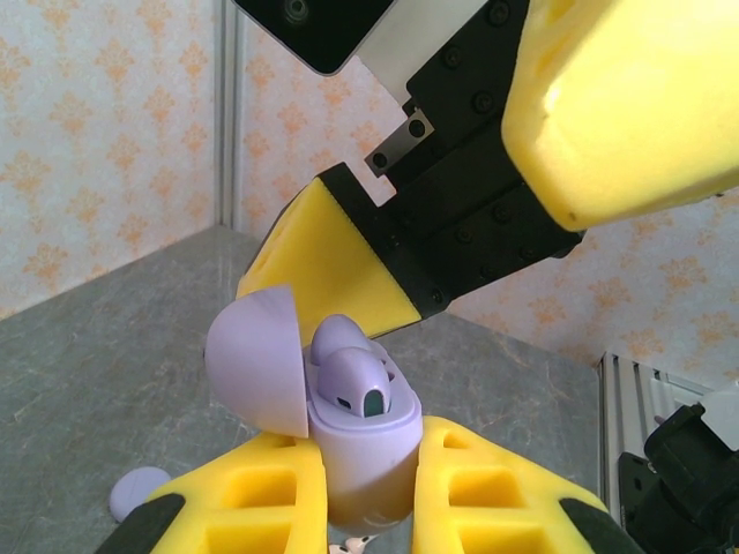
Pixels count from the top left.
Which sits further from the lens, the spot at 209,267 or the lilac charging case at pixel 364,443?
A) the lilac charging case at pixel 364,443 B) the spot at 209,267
B
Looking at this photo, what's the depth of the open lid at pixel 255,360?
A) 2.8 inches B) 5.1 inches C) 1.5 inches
A
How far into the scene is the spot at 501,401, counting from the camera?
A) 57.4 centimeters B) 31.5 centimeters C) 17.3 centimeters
A
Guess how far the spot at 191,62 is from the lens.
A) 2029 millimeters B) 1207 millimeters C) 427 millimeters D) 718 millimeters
D
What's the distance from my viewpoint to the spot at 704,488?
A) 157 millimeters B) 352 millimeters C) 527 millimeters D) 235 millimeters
B
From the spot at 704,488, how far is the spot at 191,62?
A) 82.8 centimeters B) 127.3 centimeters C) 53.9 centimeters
A
